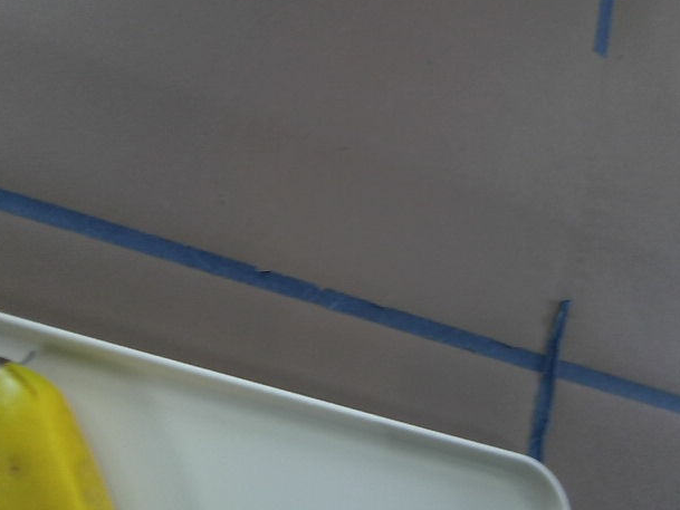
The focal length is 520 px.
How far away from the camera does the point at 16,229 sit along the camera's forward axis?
242mm

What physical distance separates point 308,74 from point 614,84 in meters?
0.20

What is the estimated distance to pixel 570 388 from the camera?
0.965 feet

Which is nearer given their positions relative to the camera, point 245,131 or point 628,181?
point 245,131

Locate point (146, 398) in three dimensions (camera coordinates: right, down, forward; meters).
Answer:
(-0.088, 0.066, 0.238)

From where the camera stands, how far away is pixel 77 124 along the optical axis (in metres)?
0.26

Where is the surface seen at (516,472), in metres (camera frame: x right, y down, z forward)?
(0.092, 0.114, 0.271)

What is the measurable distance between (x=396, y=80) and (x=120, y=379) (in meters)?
0.22

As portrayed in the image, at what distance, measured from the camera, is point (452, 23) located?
327mm

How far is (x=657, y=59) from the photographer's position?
35.1cm

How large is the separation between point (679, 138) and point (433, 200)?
18.2 cm

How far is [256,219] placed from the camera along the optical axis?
0.27 m

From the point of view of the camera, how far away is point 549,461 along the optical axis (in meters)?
0.28

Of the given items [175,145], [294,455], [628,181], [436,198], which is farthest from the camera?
[628,181]

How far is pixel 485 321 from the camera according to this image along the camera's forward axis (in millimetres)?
290

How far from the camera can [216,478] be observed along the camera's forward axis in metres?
0.24

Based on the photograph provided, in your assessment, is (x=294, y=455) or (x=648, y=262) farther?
(x=648, y=262)

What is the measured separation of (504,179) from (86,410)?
252 millimetres

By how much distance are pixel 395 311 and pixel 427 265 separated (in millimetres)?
33

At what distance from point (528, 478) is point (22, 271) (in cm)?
27.0

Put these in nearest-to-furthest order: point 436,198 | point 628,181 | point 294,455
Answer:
point 294,455, point 436,198, point 628,181

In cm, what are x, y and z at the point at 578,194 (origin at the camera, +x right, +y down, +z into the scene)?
(14.6, -3.7, 31.5)

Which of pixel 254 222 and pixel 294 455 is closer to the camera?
pixel 294 455
